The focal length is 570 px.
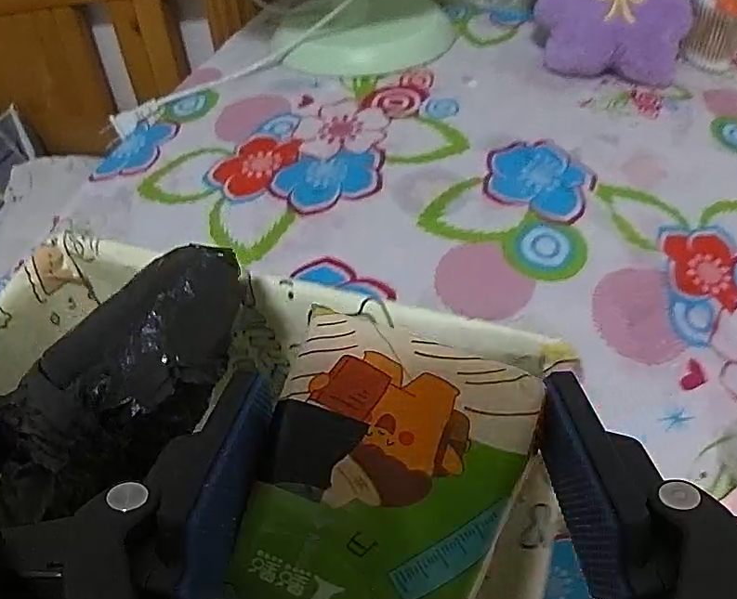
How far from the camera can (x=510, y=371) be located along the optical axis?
0.362ft

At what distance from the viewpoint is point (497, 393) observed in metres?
0.108

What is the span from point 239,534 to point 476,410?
1.97 inches

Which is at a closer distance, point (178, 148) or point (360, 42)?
point (178, 148)

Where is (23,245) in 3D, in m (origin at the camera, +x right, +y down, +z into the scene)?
(-0.334, -0.043, 0.479)

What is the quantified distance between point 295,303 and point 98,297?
0.324ft

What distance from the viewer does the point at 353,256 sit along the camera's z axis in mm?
321

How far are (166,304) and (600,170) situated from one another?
0.312 m

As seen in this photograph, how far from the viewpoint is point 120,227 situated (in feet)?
1.167

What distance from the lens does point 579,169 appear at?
35.4cm

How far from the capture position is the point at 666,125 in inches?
15.15

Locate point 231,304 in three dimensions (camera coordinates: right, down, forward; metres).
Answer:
(-0.035, 0.002, 0.144)

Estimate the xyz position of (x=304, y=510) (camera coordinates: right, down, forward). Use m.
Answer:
(-0.012, 0.038, 0.098)

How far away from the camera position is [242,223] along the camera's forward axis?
34.7cm

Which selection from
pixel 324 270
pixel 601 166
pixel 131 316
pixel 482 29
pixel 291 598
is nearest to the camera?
pixel 291 598

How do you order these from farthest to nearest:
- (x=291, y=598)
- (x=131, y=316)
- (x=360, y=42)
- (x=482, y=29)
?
(x=482, y=29) → (x=360, y=42) → (x=131, y=316) → (x=291, y=598)

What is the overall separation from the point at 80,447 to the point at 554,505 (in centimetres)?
11.2

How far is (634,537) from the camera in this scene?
2.77 inches

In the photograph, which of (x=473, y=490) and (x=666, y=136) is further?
(x=666, y=136)

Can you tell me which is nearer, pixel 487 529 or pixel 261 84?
pixel 487 529

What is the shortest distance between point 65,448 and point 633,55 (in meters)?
0.469

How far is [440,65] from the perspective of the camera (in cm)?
46.1

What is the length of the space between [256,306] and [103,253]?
0.218 feet
